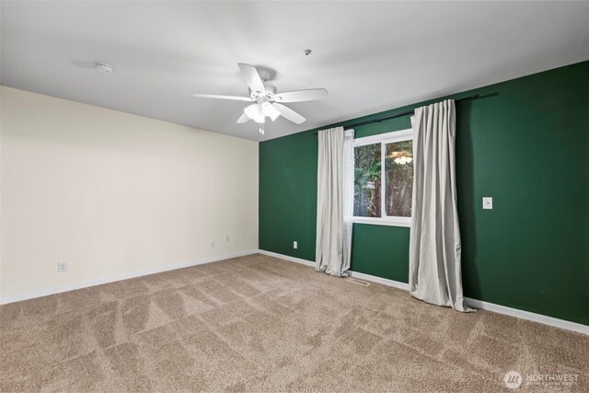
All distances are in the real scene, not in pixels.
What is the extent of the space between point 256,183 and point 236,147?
850 millimetres

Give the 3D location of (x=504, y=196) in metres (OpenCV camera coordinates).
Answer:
(2.15, 0.00, 2.53)

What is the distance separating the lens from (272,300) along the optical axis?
282 centimetres

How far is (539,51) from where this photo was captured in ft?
6.60

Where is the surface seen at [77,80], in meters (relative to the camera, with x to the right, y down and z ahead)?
(-2.23, -1.19, 2.55)

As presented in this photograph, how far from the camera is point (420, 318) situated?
240cm

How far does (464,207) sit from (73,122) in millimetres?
4809

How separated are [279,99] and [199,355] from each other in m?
2.18

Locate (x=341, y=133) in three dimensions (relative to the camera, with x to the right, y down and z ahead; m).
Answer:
(0.72, -0.95, 3.75)

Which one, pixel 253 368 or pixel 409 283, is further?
pixel 409 283

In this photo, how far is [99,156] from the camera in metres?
3.34

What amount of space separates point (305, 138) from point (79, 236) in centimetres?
354

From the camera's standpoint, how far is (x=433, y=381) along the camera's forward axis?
159 centimetres

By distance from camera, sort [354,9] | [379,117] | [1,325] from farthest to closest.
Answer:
[379,117]
[1,325]
[354,9]

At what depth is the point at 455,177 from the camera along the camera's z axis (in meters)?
2.73

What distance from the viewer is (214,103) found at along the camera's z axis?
3.14 m

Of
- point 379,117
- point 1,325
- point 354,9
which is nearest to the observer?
point 354,9

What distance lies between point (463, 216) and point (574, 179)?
0.91 m

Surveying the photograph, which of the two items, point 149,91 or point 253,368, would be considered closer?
point 253,368

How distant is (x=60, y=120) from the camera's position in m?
3.04

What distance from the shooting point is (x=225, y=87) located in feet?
8.70

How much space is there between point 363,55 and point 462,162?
167 centimetres

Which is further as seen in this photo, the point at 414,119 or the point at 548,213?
the point at 414,119
